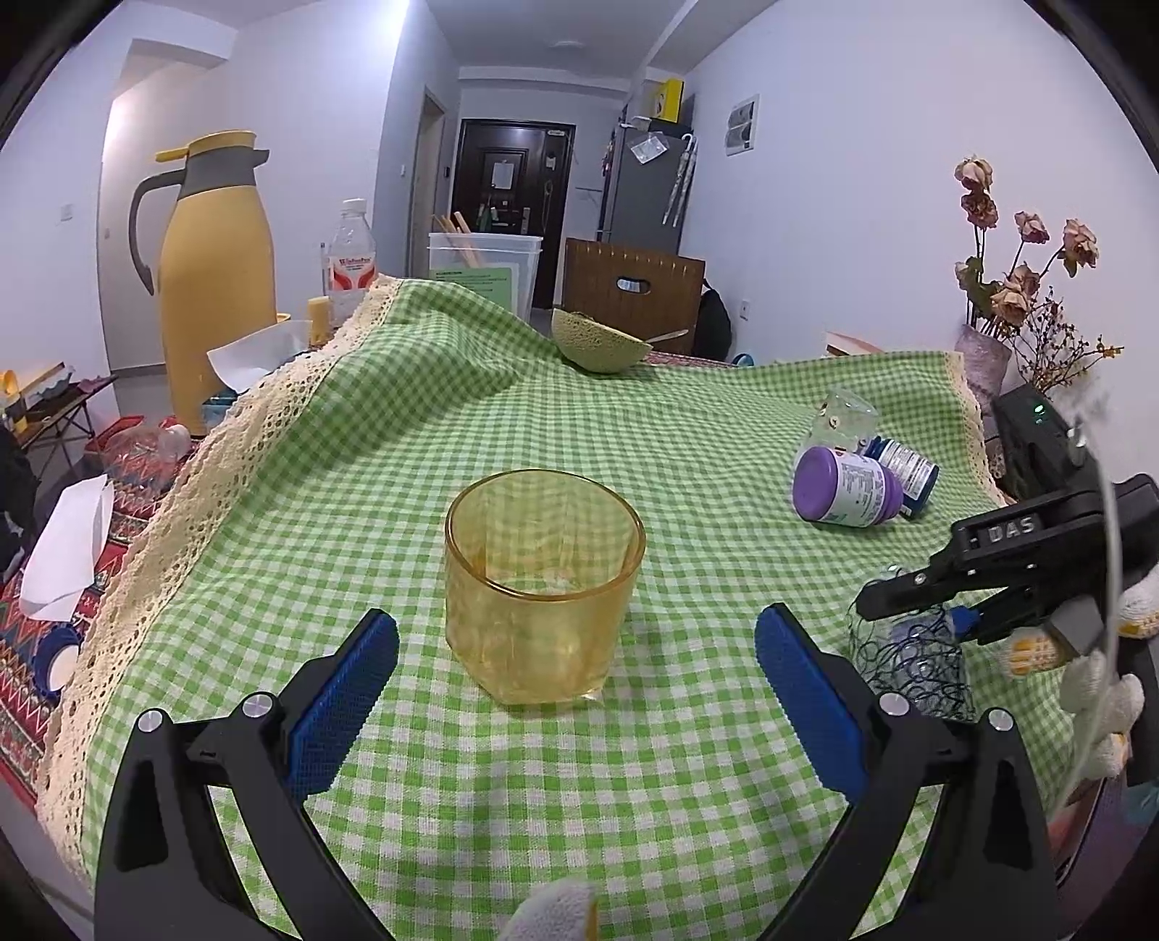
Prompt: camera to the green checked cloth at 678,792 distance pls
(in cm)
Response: about 15.4cm

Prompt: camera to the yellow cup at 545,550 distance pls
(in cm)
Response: about 20.2cm

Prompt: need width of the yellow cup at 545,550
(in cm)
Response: about 6.7cm

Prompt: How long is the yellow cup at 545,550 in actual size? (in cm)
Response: about 9.9cm

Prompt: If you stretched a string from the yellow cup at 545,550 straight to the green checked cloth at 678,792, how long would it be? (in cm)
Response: about 12.6cm

